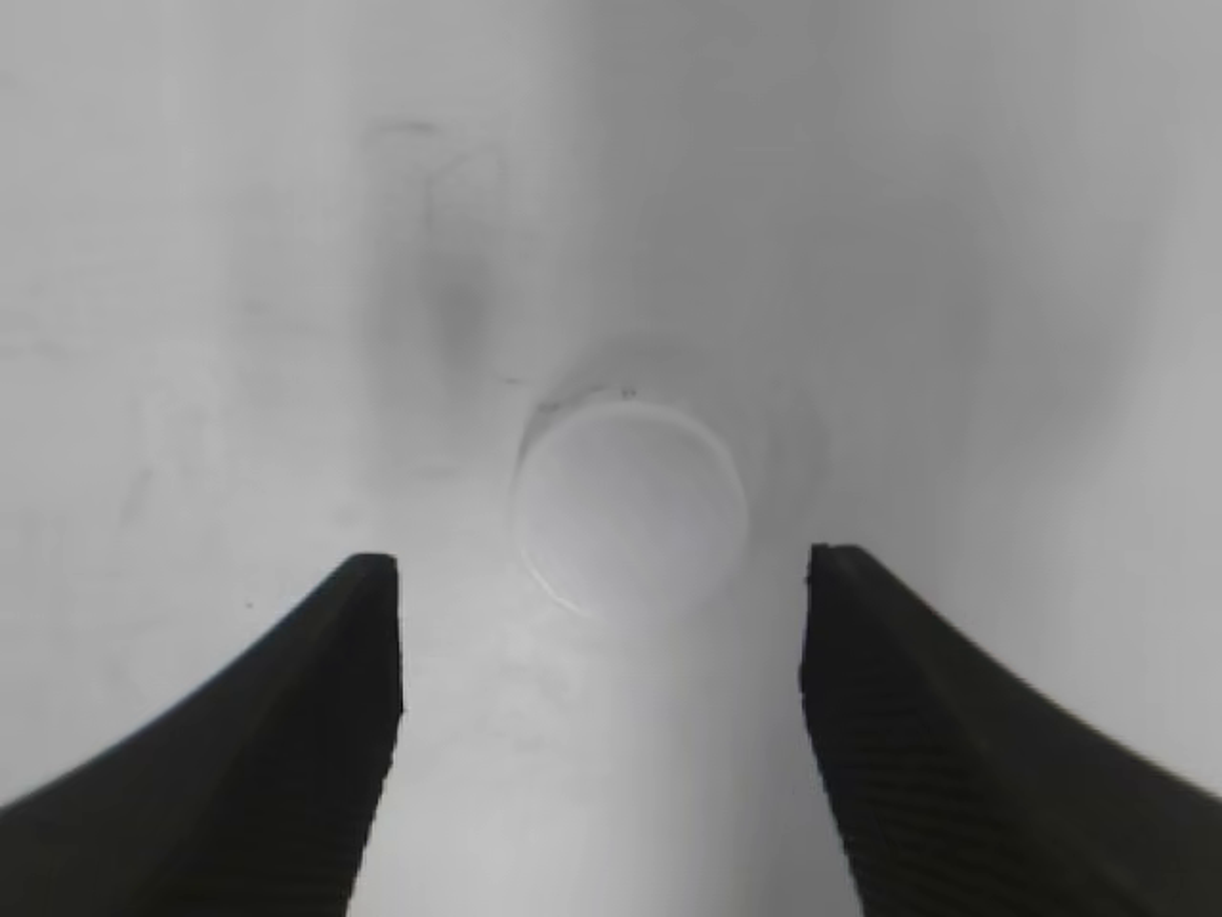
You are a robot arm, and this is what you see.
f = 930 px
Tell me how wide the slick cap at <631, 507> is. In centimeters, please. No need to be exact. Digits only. 4
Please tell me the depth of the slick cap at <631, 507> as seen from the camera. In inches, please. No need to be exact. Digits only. 6
